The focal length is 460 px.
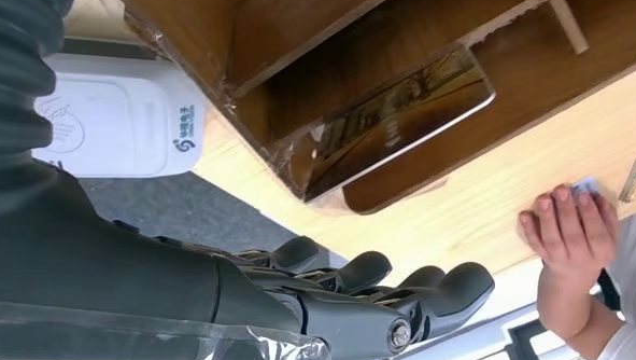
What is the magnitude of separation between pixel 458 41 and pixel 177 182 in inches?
56.47

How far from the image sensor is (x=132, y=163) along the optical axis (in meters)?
0.287

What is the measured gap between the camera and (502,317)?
10.510ft

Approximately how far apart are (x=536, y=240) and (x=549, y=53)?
15.84 inches

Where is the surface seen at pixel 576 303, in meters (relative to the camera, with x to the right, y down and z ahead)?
(0.380, 0.182, 0.650)

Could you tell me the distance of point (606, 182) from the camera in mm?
471

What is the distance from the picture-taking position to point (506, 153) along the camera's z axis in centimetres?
39.5

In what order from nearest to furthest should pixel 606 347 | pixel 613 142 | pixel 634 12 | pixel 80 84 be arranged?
pixel 634 12 < pixel 80 84 < pixel 613 142 < pixel 606 347

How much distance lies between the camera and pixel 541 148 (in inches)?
15.75

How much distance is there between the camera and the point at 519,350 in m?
3.255

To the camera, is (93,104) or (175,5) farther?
(93,104)

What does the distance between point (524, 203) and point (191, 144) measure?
350 mm

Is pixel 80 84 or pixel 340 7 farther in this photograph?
pixel 80 84

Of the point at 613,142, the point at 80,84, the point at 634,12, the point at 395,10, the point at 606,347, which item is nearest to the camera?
the point at 634,12

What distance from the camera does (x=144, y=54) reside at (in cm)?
24.8

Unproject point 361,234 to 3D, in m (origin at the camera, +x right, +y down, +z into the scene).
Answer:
(0.044, 0.053, 0.457)

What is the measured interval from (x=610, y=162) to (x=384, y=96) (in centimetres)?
39.8

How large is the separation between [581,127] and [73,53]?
385 millimetres

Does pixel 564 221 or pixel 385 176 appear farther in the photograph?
pixel 564 221

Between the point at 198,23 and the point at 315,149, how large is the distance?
0.193 feet

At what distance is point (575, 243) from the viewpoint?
0.473m

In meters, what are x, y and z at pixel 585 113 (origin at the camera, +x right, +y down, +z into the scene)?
(0.229, -0.056, 0.372)

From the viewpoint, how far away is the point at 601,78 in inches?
5.26
